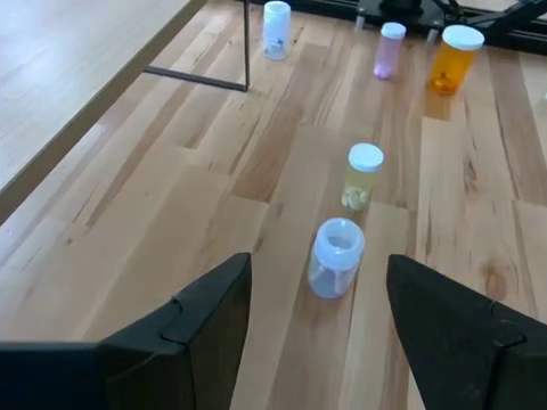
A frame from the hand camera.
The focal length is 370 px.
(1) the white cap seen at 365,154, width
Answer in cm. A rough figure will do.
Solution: about 3 centimetres
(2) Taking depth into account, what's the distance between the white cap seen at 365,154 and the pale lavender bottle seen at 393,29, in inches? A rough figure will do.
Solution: about 9 inches
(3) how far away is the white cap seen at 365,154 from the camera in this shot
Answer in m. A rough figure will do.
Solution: about 0.29 metres
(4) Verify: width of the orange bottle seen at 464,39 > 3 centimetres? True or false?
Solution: true
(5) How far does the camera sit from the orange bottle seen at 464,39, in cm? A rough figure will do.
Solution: about 41 centimetres
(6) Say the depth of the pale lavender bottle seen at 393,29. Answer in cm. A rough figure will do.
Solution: about 43 centimetres
